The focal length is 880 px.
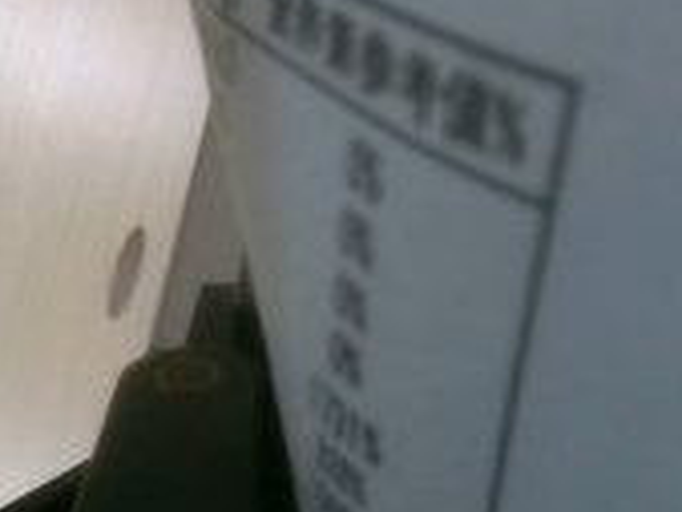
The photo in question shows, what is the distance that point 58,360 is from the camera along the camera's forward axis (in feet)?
1.276

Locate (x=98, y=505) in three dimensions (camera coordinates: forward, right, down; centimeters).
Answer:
(6.8, -1.8, 1.9)

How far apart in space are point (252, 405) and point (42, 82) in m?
0.242

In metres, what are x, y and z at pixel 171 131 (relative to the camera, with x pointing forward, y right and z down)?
(0.467, -0.091, -0.068)

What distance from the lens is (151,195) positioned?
0.466 m

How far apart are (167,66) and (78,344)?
0.463 ft

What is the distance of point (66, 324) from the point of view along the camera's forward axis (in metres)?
0.388

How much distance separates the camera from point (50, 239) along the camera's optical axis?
341 millimetres

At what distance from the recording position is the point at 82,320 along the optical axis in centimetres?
40.6

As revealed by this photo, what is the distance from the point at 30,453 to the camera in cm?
38.6

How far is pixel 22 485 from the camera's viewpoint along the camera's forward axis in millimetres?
387

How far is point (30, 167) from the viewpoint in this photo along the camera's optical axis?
0.302m

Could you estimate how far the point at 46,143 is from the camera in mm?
309

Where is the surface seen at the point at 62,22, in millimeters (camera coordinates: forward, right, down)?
(295, -96, -81)
